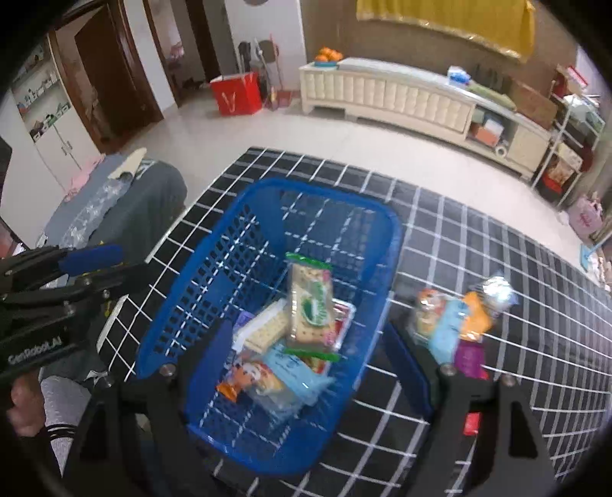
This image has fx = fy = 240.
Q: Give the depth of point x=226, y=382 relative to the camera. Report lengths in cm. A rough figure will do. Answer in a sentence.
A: From where the picture was taken, point x=226, y=382 is about 24 centimetres away.
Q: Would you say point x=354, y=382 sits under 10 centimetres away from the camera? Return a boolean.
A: false
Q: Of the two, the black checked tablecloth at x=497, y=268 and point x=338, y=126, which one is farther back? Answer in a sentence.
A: Between the black checked tablecloth at x=497, y=268 and point x=338, y=126, the greater distance from the camera belongs to point x=338, y=126.
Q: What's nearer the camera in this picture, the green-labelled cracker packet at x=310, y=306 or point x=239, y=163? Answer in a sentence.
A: Comparing how far the green-labelled cracker packet at x=310, y=306 and point x=239, y=163 are from the camera, the nearer is the green-labelled cracker packet at x=310, y=306.
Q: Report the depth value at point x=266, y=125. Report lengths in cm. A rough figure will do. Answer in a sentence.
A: Point x=266, y=125 sits 148 centimetres from the camera.
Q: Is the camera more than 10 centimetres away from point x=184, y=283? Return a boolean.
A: true
